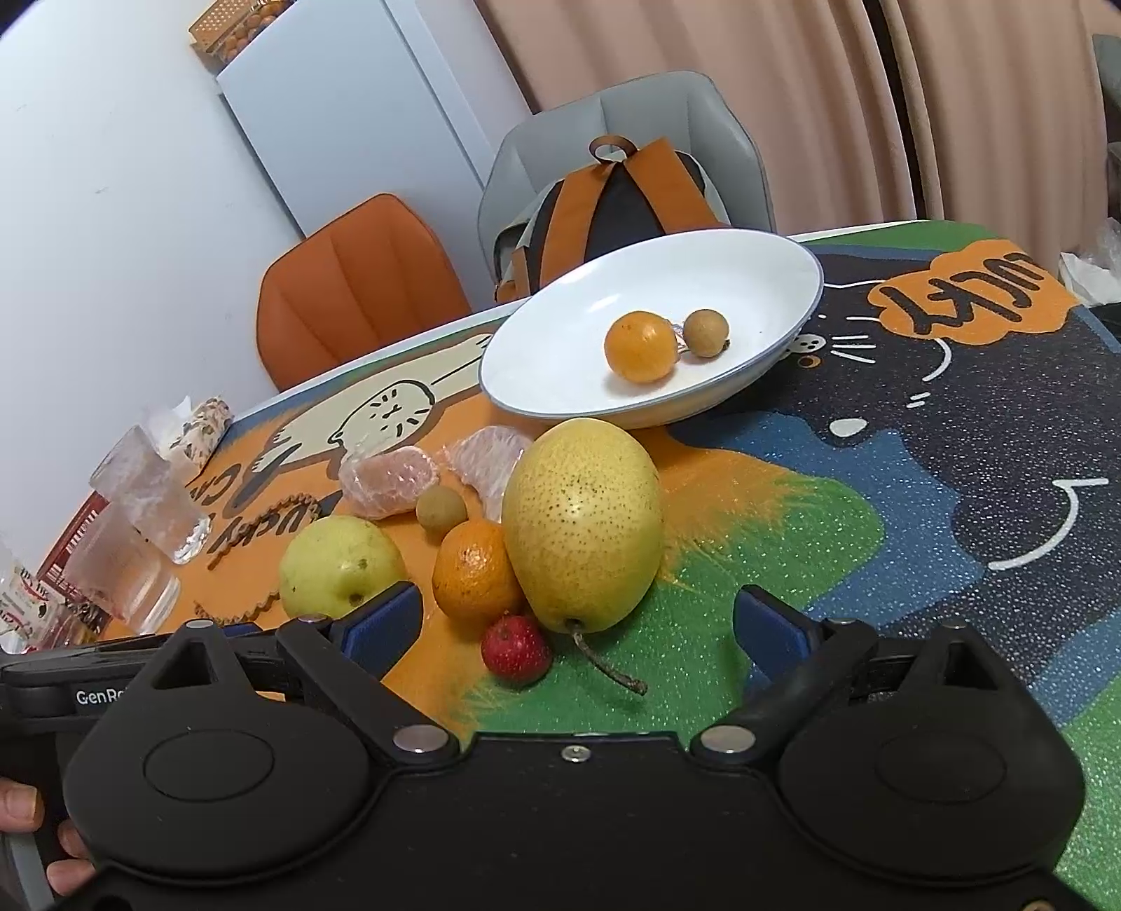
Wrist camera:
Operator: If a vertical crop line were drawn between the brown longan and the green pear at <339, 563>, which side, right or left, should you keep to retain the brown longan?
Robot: right
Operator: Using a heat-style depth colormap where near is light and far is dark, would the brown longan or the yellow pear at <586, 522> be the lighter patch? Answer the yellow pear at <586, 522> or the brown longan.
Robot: the yellow pear
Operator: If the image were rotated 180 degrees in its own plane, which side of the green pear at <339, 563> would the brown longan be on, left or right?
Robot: left
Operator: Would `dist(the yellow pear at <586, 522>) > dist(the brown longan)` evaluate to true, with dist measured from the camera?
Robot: no
